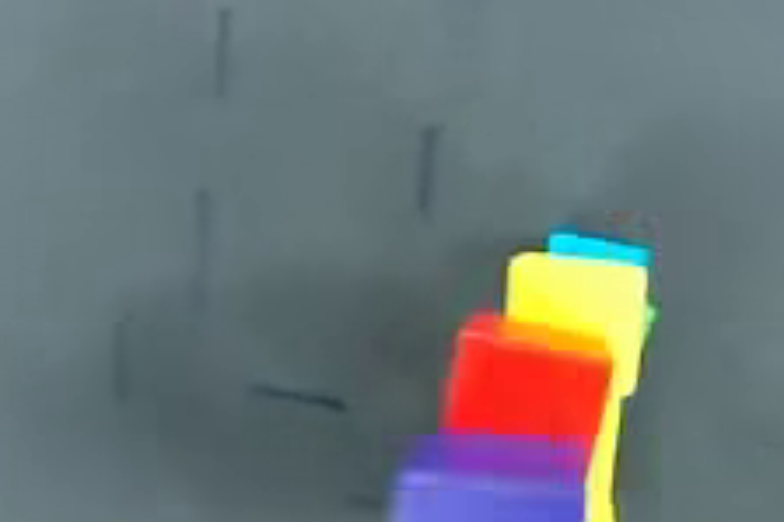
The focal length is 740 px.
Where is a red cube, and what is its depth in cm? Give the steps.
Position in the image: (526, 380)
Endpoints: (451, 370), (608, 387)
Size in the image = √((608 - 451)² + (387 - 370)²) = 158 px
True size ≈ 3.0 cm
Distance = focal length · true size / size in the image = 740 · 3.0 / 158 = 14.1 cm
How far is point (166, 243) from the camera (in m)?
0.27
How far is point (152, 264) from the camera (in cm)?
27.5
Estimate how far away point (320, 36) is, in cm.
25.9
